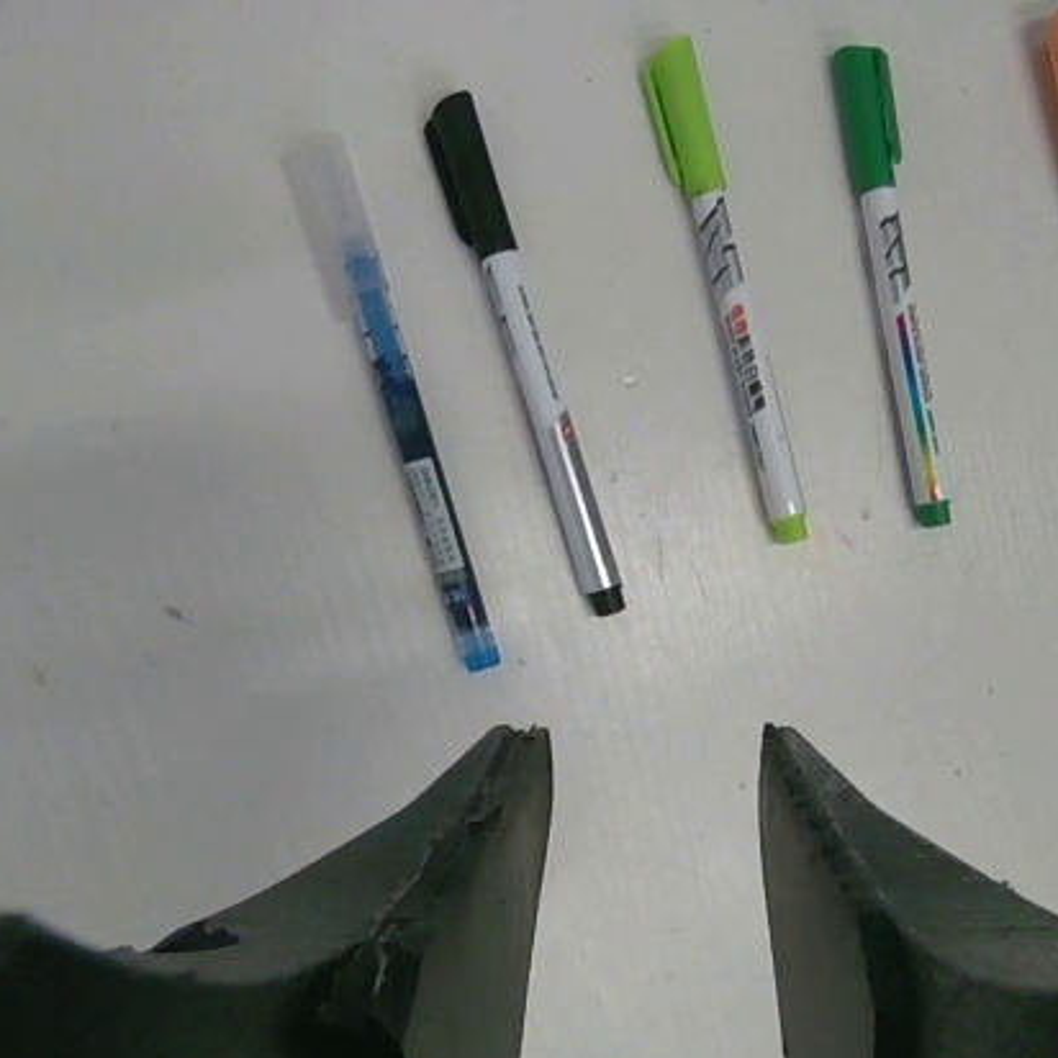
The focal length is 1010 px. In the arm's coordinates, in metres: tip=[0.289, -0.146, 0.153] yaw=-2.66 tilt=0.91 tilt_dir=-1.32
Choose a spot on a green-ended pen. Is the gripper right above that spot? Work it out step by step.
Green-ended pen: pixel (858, 65)
Going straight down, the gripper lands at: (520, 690)
Error right in the picture ≈ 0.093 m
Error up in the picture ≈ 0.177 m
Picture right, in the arm's axes = (cos(yaw), sin(yaw)) = (cos(-2.66), sin(-2.66)) = (-0.886, -0.463)
Picture up, in the arm's axes = (-sin(yaw), cos(yaw)) = (0.463, -0.886)
Move = error right × picture right + error up × picture up = 0.093 × (-0.886, -0.463) + 0.177 × (0.463, -0.886) = (0.000, -0.200) m
Target = tip + move = (0.289, -0.146) + (0.000, -0.200) = (0.289, -0.346) m
Distance to move = √(0.000² + (-0.200)²) = 0.200 m
Lined up (within 0.02 m)? 0.200 ≥ 0.02, so no
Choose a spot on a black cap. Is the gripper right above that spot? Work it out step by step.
Black cap: pixel (453, 134)
Going straight down, the gripper lands at: (520, 690)
Error right in the picture ≈ -0.021 m
Error up in the picture ≈ 0.144 m
Picture right, in the arm's axes = (cos(yaw), sin(yaw)) = (cos(-2.66), sin(-2.66)) = (-0.886, -0.463)
Picture up, in the arm's axes = (-sin(yaw), cos(yaw)) = (0.463, -0.886)
Move = error right × picture right + error up × picture up = -0.021 × (-0.886, -0.463) + 0.144 × (0.463, -0.886) = (0.085, -0.118) m
Target = tip + move = (0.289, -0.146) + (0.085, -0.118) = (0.374, -0.264) m
Distance to move = √(0.085² + (-0.118)²) = 0.145 m
Lined up (within 0.02 m)? 0.145 ≥ 0.02, so no
